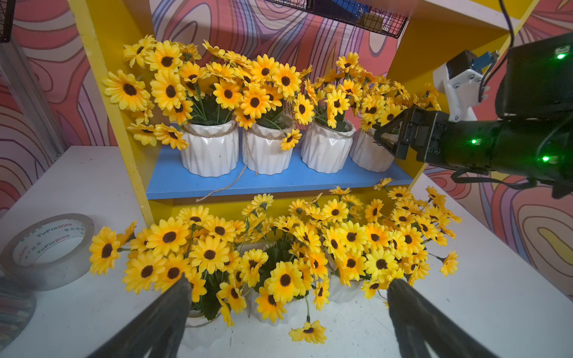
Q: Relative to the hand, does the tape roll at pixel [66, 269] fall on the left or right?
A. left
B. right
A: A. left
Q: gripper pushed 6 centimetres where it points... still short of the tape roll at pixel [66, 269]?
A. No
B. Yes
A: B. Yes
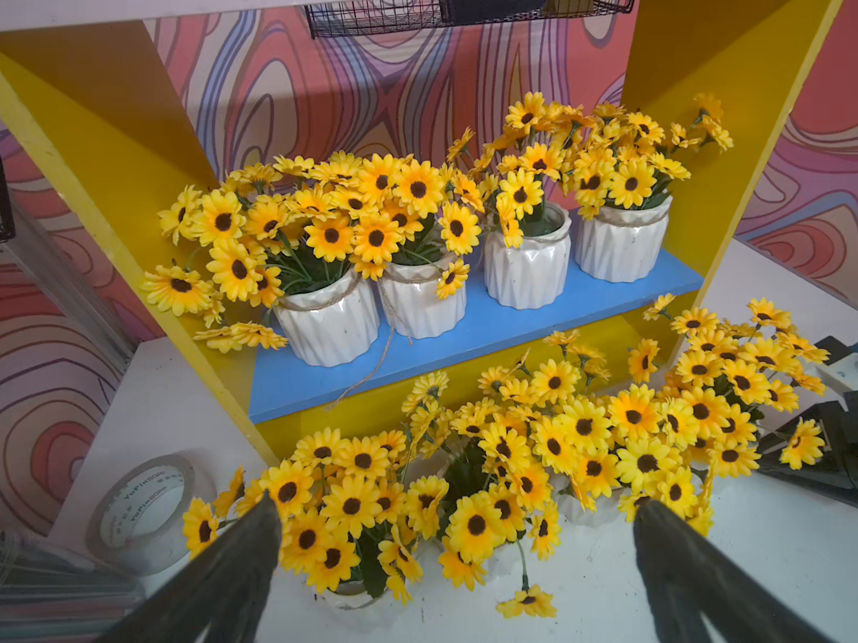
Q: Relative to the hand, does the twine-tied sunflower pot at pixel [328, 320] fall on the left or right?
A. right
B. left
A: B. left
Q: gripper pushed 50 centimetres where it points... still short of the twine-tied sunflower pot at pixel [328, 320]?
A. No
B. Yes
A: A. No
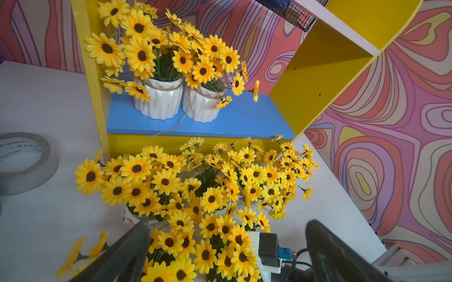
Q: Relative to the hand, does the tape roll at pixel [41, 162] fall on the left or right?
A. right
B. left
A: B. left
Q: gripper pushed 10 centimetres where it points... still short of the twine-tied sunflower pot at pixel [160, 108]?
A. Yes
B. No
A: A. Yes
